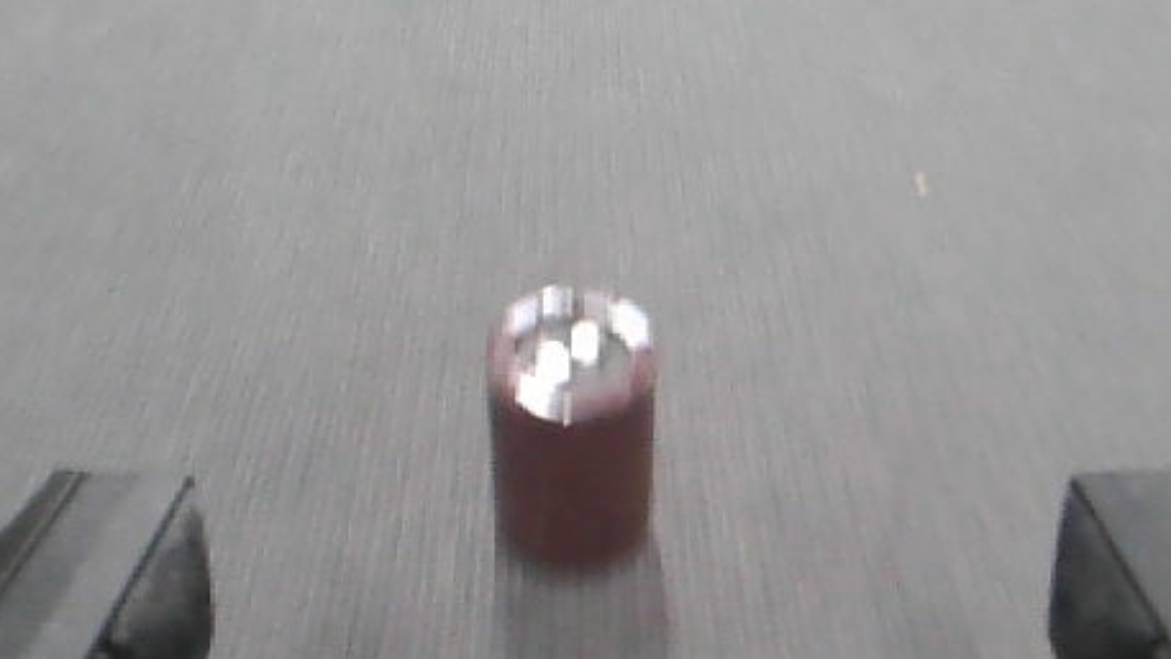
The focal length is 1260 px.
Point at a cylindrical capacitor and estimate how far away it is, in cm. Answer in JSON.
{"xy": [572, 426], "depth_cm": 21.1}
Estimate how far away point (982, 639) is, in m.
0.227
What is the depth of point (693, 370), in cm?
27.9
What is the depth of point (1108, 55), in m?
0.417
